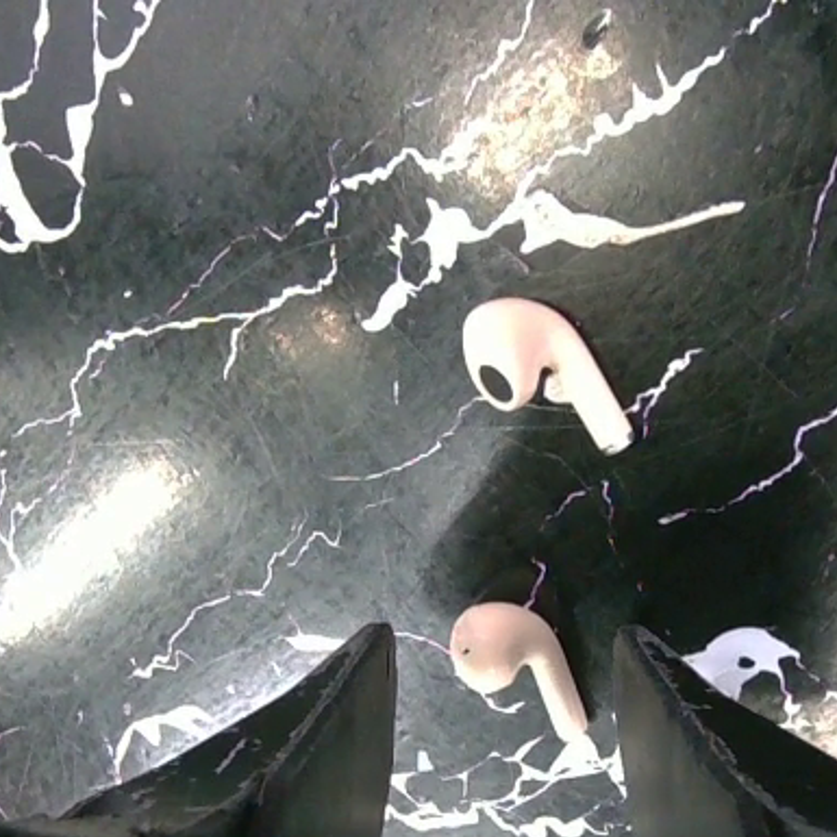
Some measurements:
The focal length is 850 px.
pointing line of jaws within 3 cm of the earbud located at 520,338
no
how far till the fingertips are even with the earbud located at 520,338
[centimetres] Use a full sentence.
The remaining forward travel before the fingers are even with the earbud located at 520,338 is 2 cm.
